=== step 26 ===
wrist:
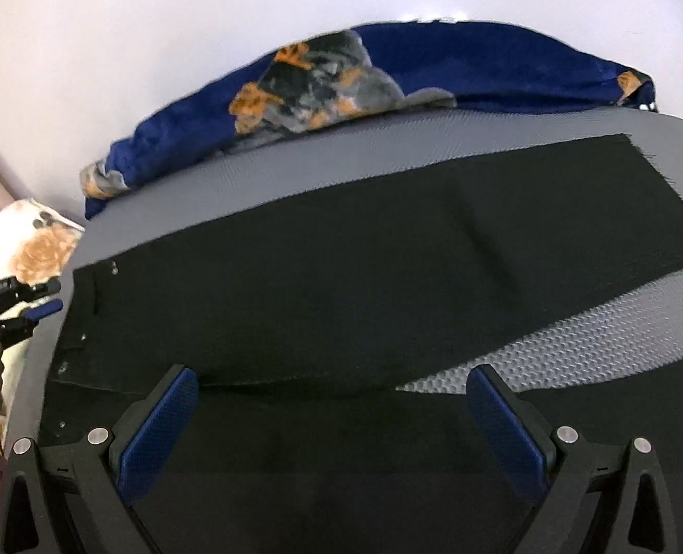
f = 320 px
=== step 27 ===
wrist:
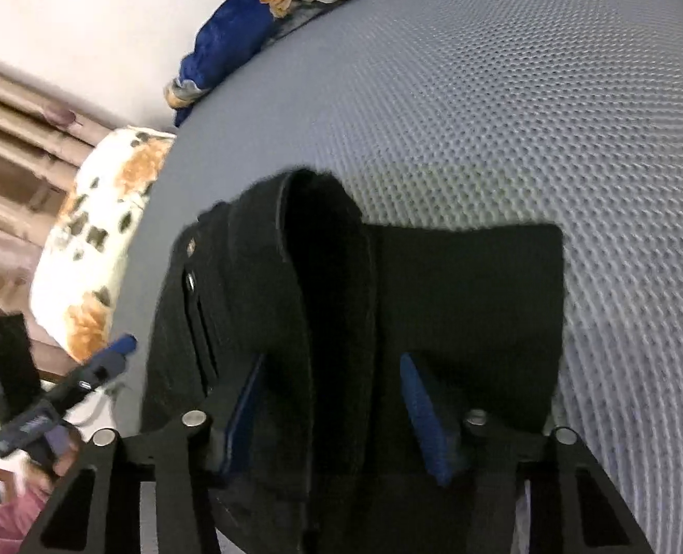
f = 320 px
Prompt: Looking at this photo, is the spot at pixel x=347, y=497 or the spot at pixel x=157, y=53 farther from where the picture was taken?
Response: spot at pixel x=157, y=53

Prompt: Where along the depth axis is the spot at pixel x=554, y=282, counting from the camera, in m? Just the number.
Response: 0.097

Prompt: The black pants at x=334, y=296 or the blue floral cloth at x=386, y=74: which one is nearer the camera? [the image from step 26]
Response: black pants

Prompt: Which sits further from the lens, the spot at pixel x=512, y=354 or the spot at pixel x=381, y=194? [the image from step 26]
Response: spot at pixel x=381, y=194

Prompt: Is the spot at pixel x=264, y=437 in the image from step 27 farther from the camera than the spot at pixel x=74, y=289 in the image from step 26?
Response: no

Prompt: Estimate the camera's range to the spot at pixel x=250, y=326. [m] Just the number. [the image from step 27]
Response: 0.131

